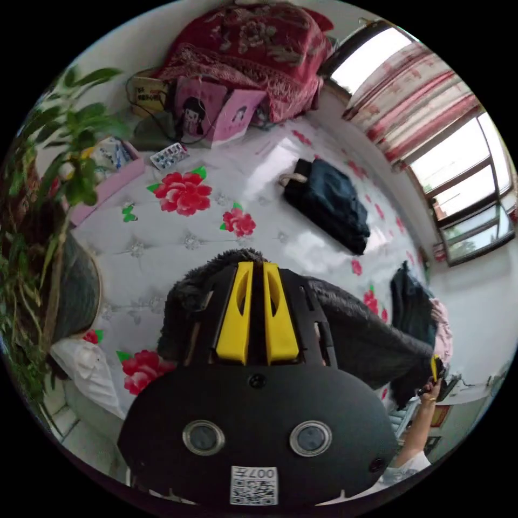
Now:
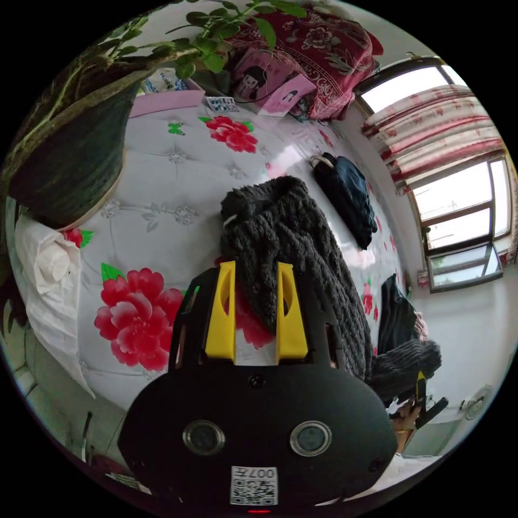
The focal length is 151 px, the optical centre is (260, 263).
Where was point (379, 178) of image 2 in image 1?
[371, 159]
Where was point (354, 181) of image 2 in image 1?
[335, 187]
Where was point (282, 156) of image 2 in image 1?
[243, 194]
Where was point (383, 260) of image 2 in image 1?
[389, 252]
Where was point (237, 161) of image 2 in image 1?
[191, 228]
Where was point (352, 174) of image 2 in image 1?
[331, 179]
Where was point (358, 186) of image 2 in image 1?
[339, 191]
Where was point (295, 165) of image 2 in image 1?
[260, 197]
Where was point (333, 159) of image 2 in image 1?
[308, 167]
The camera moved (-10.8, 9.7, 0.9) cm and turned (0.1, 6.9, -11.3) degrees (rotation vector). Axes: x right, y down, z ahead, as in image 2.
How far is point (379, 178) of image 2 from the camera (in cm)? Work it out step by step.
Same point in image 1: (371, 159)
Lens distortion: too large to triangulate
Depth by eye ≈ 109.3 cm
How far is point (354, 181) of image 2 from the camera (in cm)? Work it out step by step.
Same point in image 1: (335, 187)
Lens distortion: too large to triangulate
Depth by eye ≈ 43.4 cm
